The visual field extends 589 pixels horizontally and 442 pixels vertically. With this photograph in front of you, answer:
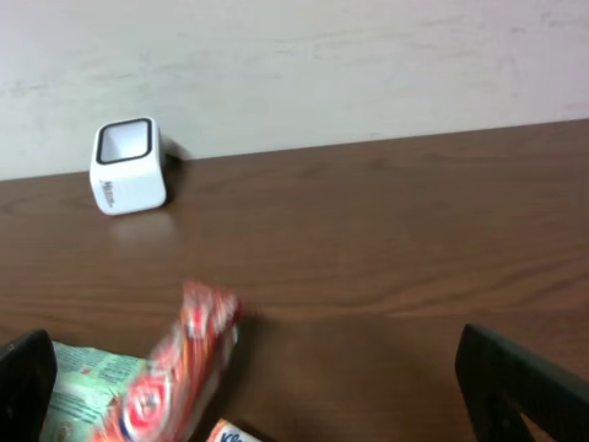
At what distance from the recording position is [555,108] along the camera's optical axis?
577 mm

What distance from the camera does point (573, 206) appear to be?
0.408 m

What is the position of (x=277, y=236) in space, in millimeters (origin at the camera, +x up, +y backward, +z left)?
(-16, -414, 18)

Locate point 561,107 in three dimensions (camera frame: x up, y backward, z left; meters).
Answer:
(0.154, -0.576, -0.359)

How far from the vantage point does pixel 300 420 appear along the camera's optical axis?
247 mm

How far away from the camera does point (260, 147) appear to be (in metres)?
0.597

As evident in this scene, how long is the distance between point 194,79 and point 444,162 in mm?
348

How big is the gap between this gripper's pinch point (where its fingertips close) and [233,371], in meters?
0.202

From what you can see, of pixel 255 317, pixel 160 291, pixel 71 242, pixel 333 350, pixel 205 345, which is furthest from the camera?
pixel 71 242

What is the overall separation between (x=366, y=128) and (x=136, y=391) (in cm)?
46.8

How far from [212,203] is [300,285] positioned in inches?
7.45

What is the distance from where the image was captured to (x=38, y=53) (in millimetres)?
521

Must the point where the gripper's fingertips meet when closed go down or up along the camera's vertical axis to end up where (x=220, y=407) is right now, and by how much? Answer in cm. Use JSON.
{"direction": "down", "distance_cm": 8.8}

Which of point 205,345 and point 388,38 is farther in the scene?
point 388,38

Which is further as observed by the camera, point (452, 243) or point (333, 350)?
point (452, 243)

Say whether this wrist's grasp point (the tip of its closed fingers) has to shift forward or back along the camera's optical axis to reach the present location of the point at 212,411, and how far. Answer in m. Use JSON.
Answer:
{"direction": "forward", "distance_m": 0.161}

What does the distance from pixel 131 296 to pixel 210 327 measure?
13.8 cm

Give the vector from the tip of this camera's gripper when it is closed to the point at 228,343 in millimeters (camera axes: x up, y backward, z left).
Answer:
(-49, -174, 34)

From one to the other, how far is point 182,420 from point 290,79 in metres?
0.450

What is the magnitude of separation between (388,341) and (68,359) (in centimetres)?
22.9

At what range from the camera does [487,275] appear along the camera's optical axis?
0.340m

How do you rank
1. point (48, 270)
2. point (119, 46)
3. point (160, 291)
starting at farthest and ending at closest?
point (119, 46)
point (48, 270)
point (160, 291)

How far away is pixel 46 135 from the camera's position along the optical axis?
1.911 feet

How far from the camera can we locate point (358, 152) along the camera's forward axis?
1.833ft

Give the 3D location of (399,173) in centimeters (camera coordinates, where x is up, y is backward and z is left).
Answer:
(5.7, -50.0, -12.6)

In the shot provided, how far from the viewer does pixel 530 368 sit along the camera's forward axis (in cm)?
7.7

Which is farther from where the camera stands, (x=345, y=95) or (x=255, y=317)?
(x=345, y=95)
